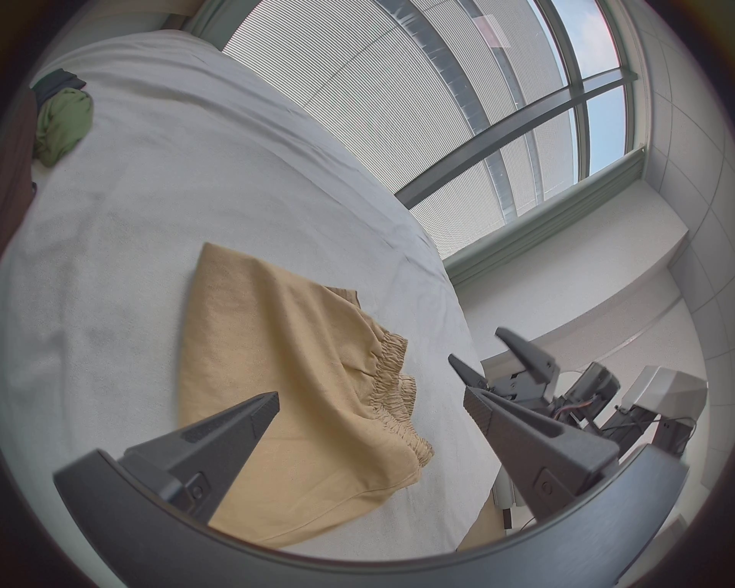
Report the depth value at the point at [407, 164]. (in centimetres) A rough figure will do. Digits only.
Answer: 112
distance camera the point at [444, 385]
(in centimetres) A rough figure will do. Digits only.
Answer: 42
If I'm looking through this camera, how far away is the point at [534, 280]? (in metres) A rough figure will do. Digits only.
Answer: 1.47
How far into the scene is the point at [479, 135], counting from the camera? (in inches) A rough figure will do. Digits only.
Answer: 38
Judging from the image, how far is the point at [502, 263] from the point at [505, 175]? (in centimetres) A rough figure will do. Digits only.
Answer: 83
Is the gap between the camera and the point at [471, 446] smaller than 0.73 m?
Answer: Yes.
